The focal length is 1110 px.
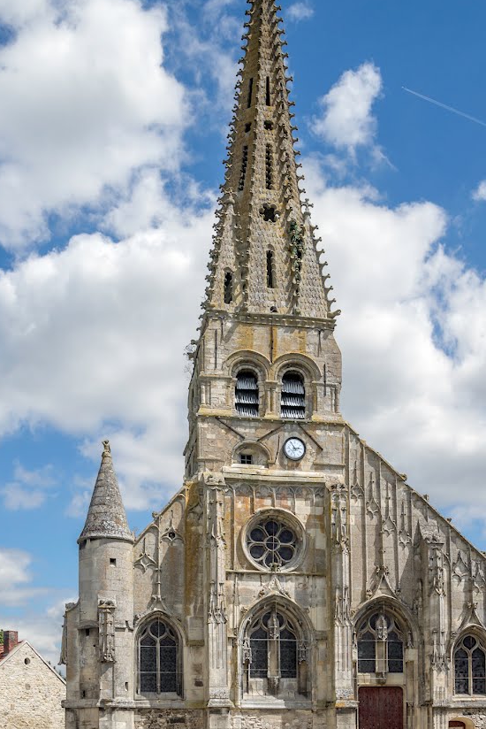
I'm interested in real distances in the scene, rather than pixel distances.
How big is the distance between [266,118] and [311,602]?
20475 mm

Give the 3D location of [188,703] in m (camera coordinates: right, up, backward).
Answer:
(-1.81, -11.29, -37.29)

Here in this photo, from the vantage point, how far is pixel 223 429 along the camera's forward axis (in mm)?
41115

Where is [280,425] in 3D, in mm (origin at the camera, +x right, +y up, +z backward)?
(1406, -2262, -41565)

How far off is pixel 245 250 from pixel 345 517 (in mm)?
11488

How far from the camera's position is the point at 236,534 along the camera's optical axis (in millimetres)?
39079

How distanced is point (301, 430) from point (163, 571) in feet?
24.8

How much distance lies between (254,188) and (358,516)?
14.1 m

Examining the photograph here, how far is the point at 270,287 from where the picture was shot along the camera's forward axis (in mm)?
43866

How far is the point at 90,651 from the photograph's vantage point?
3648cm

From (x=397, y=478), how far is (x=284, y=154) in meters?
14.5

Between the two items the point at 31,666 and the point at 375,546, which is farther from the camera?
the point at 31,666

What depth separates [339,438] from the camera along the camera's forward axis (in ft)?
138

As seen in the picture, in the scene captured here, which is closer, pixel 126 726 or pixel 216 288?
pixel 126 726

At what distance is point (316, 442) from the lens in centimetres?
4170

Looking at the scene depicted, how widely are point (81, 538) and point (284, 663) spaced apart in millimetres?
8186

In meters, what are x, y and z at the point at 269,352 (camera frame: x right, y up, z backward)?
(1.00, 0.46, -42.50)

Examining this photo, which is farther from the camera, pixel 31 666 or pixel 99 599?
pixel 31 666

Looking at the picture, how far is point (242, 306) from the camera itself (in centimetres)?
4293

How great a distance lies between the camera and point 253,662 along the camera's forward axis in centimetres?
3828

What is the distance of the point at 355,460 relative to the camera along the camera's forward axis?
4180cm
